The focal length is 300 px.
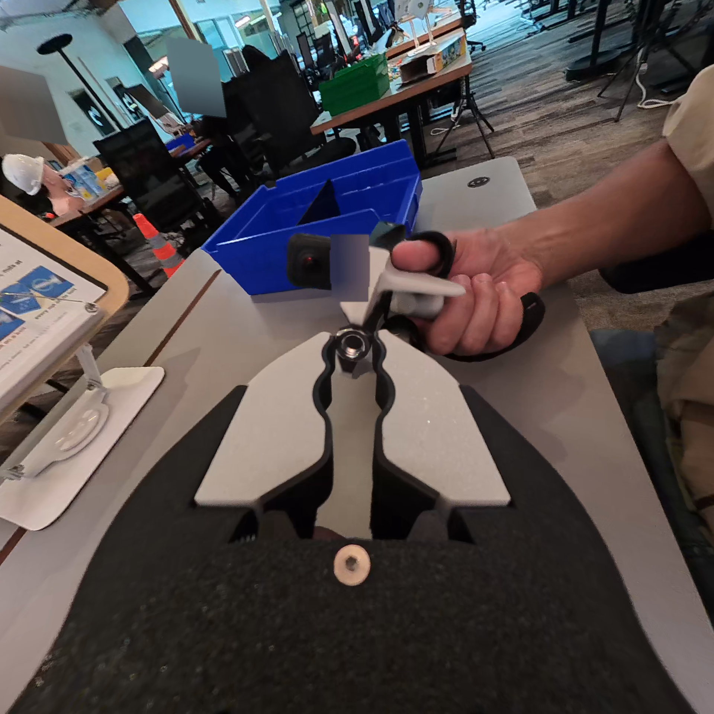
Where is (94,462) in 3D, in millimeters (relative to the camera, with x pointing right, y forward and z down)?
(-323, 368, 129)

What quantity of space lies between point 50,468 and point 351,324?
0.500 meters

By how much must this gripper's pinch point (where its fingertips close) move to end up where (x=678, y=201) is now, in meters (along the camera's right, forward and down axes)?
(0.294, 0.129, -0.132)

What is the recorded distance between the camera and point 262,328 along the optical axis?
0.441 meters

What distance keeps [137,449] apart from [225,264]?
0.280 metres

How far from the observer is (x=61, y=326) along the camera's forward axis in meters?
0.322

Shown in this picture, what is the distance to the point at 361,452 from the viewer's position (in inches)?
10.27

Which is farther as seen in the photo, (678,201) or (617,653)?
(678,201)

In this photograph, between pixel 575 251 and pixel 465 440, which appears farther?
pixel 575 251

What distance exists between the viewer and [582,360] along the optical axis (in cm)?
24.7

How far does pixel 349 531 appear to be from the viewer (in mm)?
223

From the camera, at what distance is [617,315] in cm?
108.1

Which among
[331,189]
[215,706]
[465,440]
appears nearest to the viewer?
[215,706]

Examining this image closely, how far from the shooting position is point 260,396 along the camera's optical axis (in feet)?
0.294

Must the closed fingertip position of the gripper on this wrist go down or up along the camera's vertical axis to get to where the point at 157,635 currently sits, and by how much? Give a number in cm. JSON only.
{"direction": "down", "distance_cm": 4.8}

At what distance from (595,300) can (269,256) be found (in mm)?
1276

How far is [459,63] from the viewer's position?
126.1 centimetres

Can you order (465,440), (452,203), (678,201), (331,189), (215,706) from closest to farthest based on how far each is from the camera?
(215,706)
(465,440)
(678,201)
(452,203)
(331,189)

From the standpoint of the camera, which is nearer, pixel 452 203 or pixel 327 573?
pixel 327 573

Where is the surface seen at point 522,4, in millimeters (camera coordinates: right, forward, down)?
(2651, 4804, -5657)

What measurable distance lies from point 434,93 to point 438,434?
1802 millimetres

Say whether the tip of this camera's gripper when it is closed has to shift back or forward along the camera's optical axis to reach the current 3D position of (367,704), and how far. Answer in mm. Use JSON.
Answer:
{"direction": "back", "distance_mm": 107}

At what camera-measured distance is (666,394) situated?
0.299 meters

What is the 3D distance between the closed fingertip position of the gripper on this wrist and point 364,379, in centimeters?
17.3

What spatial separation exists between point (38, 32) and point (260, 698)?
8.525 metres

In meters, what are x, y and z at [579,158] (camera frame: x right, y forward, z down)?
(1.350, 1.814, -1.202)

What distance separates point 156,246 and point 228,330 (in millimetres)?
1568
